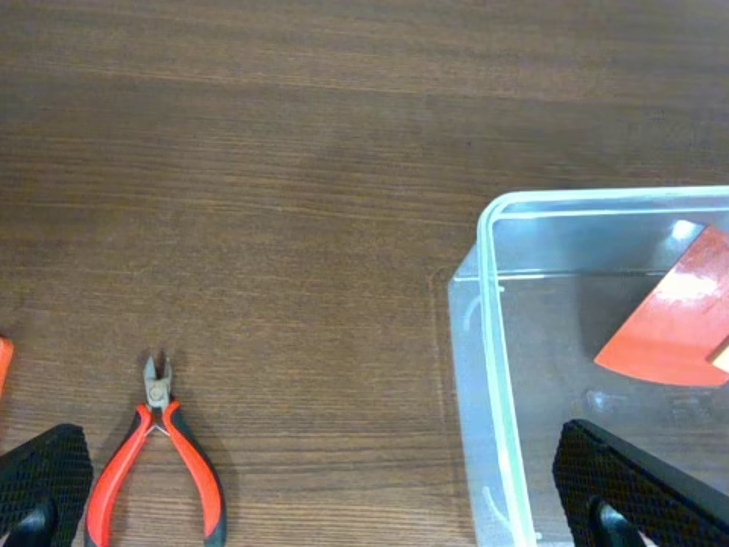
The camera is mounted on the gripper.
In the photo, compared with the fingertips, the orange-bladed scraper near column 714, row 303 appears higher.
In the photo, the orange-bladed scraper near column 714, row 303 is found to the right of the gripper.
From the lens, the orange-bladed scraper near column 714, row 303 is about 27.5 cm away.
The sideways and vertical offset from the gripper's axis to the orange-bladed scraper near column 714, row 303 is 21.9 cm to the right and 6.3 cm down.
